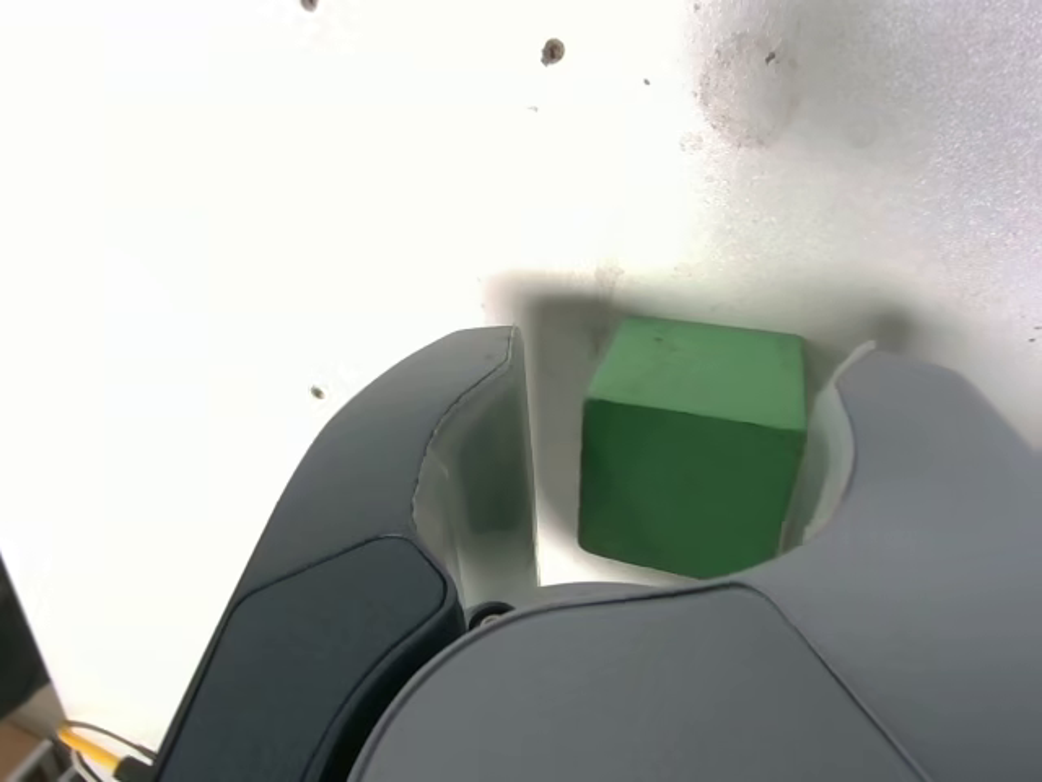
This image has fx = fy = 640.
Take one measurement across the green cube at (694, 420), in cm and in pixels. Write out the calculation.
Physical span ≈ 5.5 cm
Opposite edges: (676, 573), (707, 324)
Span in pixels = √((707 − 676)² + (573 − 324)²) = 251 px
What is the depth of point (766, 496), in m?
0.11
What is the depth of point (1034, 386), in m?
0.13
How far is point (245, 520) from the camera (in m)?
0.25
